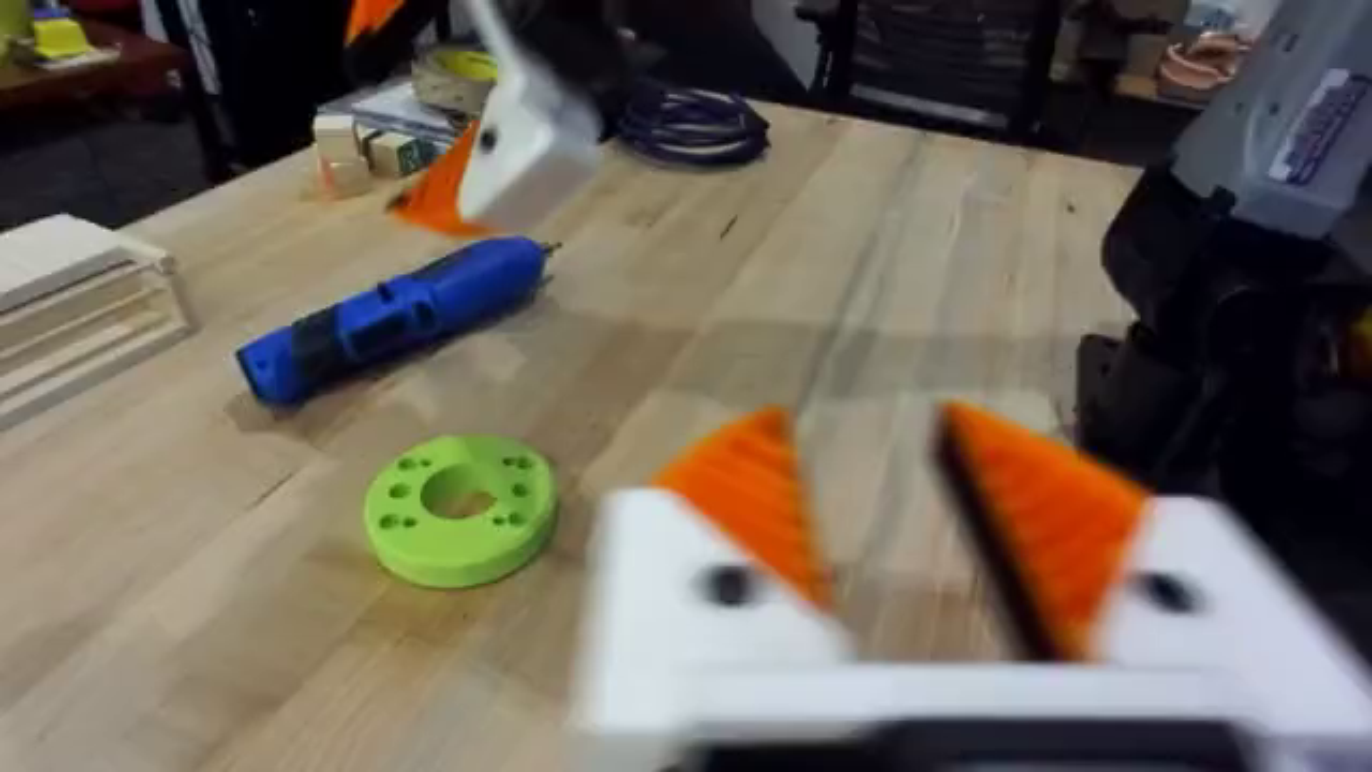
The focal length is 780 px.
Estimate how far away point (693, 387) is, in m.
0.477
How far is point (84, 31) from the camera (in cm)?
134.5
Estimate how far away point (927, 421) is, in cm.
46.3
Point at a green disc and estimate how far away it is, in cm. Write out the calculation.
Location: (459, 505)
Opposite edges: (365, 511), (554, 511)
Apparent size = 554 - 365 = 189 px
True size ≈ 8.5 cm
Distance = focal length · true size / apparent size = 780 · 8.5 / 189 = 35.1 cm
